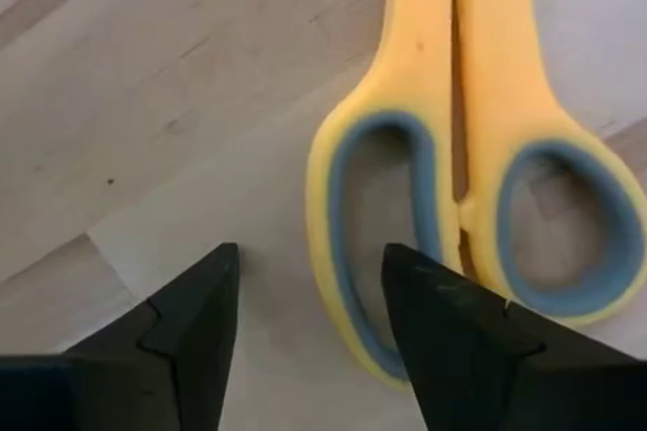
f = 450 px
1. For alignment with the yellow-handled scissors at 477,195, what lateral step should the arm take?
The off-center distance of the yellow-handled scissors at 477,195 from the gripper centerline is 32 millimeters to the right.
